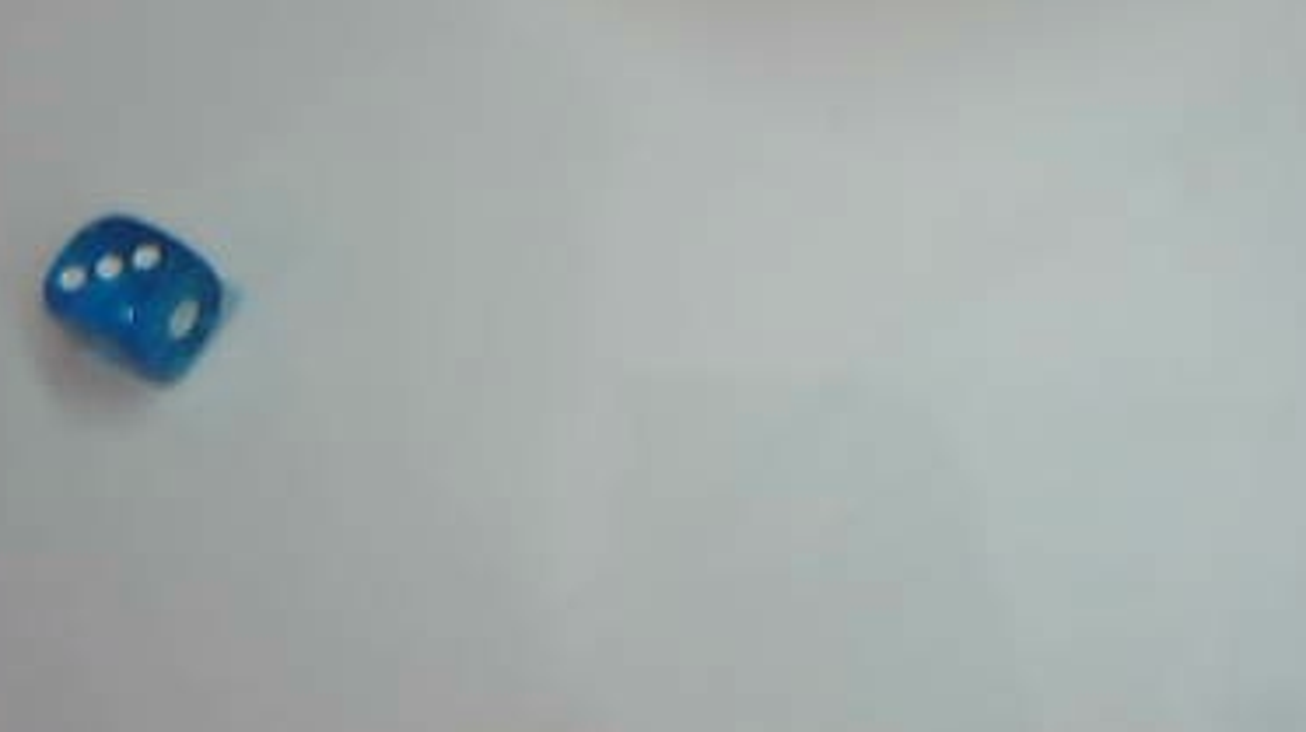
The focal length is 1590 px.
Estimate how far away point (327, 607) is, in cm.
14.5
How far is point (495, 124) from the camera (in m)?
0.169
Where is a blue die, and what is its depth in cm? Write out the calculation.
Position in the image: (131, 292)
Opposite edges: (67, 247), (204, 338)
Size in the image = √((204 - 67)² + (338 - 247)²) = 164 px
Actual size ≈ 1.5 cm
Depth = focal length · actual size / size in the image = 1590 · 1.5 / 164 = 14.5 cm
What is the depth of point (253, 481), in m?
0.151
